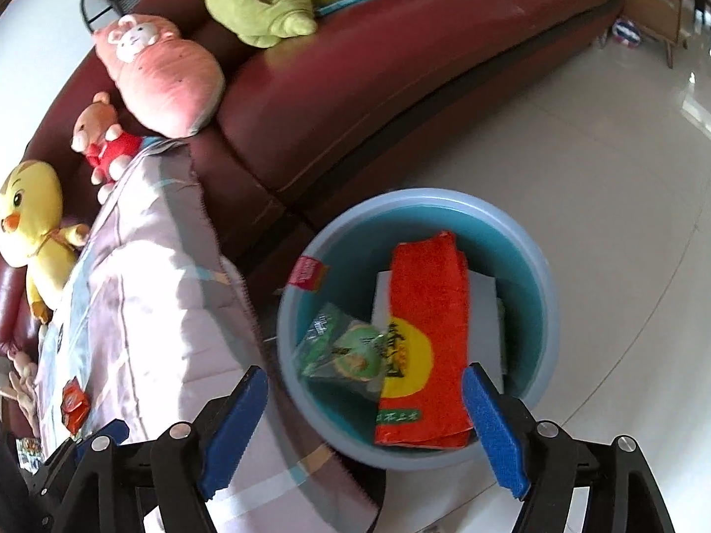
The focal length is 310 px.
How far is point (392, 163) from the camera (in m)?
0.604
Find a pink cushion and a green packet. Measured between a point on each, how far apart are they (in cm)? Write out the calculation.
Pink cushion: pixel (173, 84), depth ≈ 48.0 cm
Green packet: pixel (341, 350), depth ≈ 25.5 cm
Gap across the image ≈ 68.4 cm
Depth gap = 48.0 − 25.5 = 22.5 cm
Total distance = √(gap across the image² + depth gap²) = √(68.4² + 22.5²) = 72.0 cm
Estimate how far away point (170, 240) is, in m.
0.271
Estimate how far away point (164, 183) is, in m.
0.330
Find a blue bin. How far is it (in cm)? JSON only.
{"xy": [357, 243], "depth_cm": 29.7}
